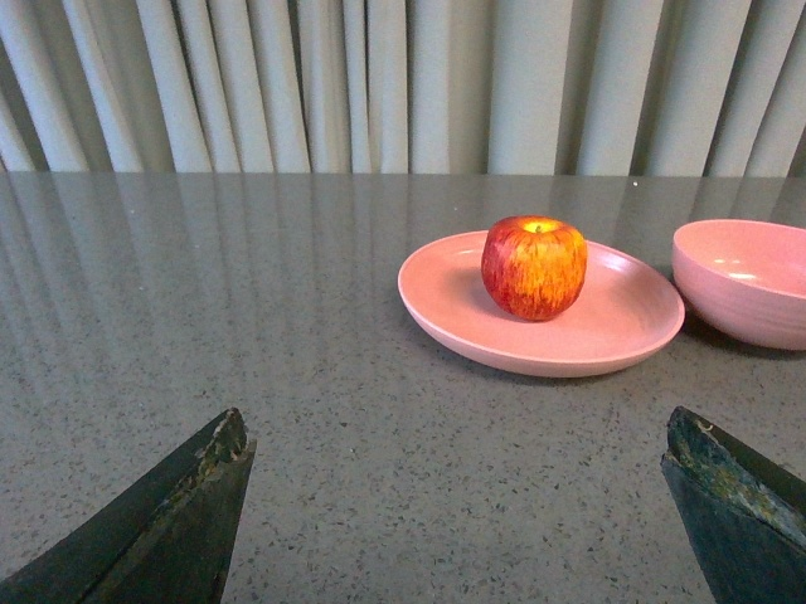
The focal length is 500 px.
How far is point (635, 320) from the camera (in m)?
0.347
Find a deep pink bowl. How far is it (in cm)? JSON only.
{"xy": [739, 258], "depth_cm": 39.3}
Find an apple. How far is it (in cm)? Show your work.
Location: (535, 254)
Edge pixels: (481, 257), (584, 277)
Size in the image = √((584 - 481)² + (277 - 257)²) = 105 px
Real size ≈ 6.9 cm
Depth = focal length × real size / size in the image = 500 × 6.9 / 105 = 32.9 cm
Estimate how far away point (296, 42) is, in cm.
64.0
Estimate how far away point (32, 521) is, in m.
0.215
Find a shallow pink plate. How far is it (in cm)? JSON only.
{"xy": [625, 315], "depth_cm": 35.5}
